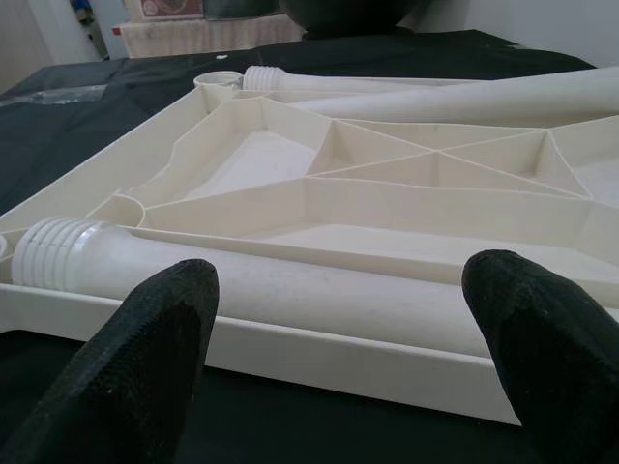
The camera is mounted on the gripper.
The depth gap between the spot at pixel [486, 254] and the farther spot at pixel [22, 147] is 0.27 m.
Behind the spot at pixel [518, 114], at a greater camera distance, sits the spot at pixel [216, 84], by 0.07 m.
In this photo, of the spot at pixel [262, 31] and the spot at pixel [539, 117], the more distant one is the spot at pixel [262, 31].
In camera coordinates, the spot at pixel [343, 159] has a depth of 0.30 m.
